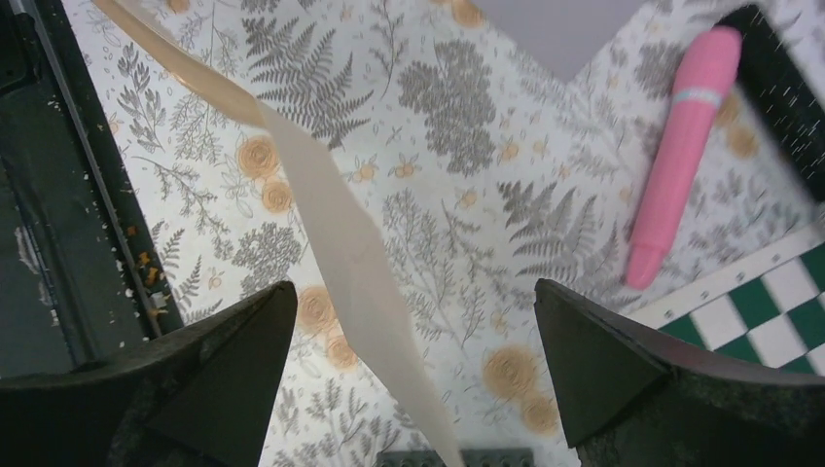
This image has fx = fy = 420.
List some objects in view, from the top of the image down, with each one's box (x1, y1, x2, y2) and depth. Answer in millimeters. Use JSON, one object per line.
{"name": "black rectangular object", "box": [0, 0, 182, 377], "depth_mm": 364}
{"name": "black rectangular object", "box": [717, 4, 825, 203], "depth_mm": 361}
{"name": "pink marker", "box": [626, 26, 741, 290], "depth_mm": 352}
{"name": "green white checkered board", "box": [628, 226, 825, 376], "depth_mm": 364}

